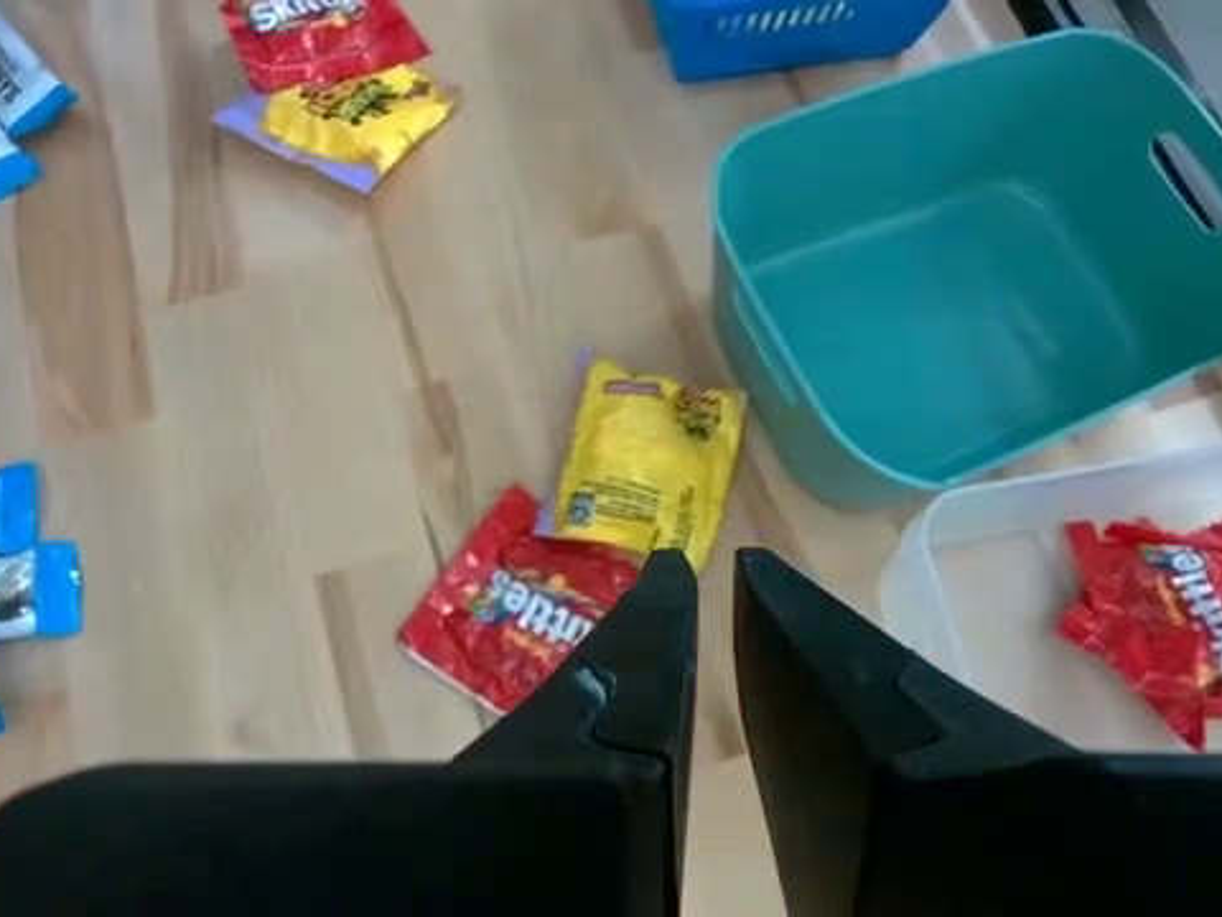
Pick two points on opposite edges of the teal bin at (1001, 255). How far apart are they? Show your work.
True span ≈ 15.9 cm
Opposite edges: (910, 72), (1073, 426)
Span in pixels = √((1073 - 910)² + (426 - 72)²) = 390 px
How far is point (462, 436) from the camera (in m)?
0.329
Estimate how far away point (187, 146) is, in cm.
36.3
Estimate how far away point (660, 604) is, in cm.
8.6
